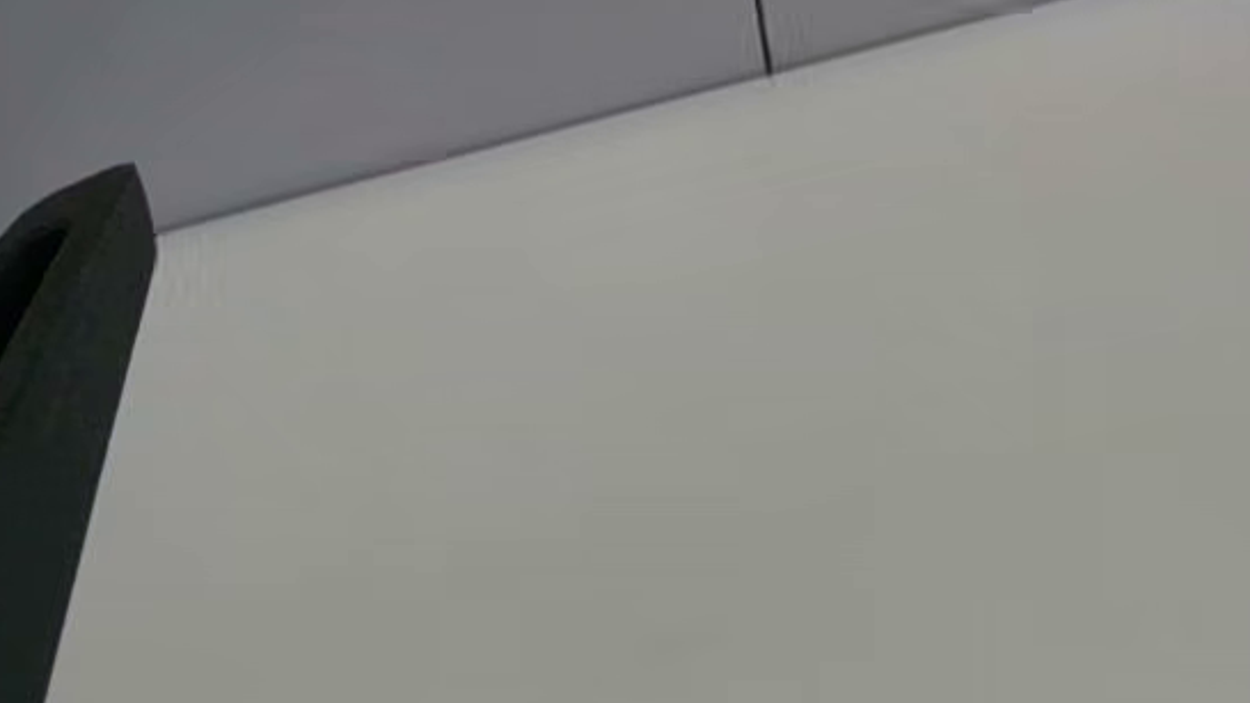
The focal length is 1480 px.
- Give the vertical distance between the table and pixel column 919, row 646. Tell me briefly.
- Its height is 0.0 cm.
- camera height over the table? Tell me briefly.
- It's 33.0 cm up.
